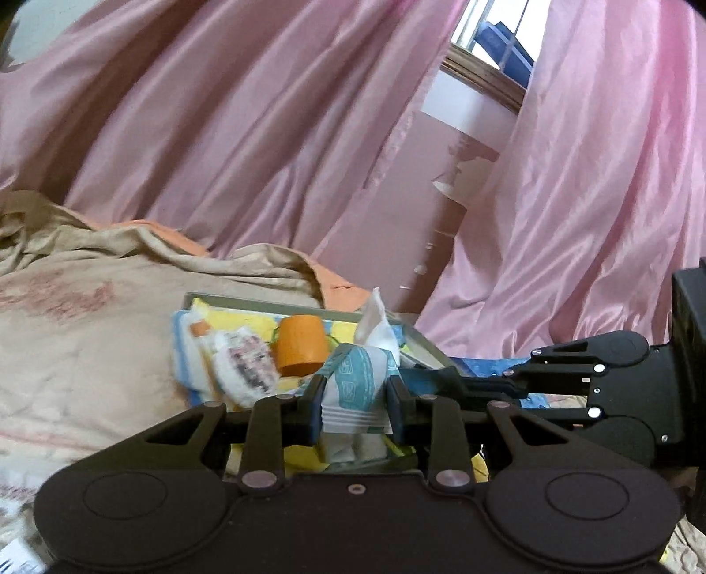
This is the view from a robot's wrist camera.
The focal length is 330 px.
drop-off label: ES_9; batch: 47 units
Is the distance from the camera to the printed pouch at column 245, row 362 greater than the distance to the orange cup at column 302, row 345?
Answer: no
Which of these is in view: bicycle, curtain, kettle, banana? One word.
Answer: Curtain
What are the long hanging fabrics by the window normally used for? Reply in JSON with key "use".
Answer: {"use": "covering a window"}
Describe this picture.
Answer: A black gripper holds a small teal and white packet in front of a tray of assorted items, with pink curtains hanging behind.
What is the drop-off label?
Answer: It is ES_9
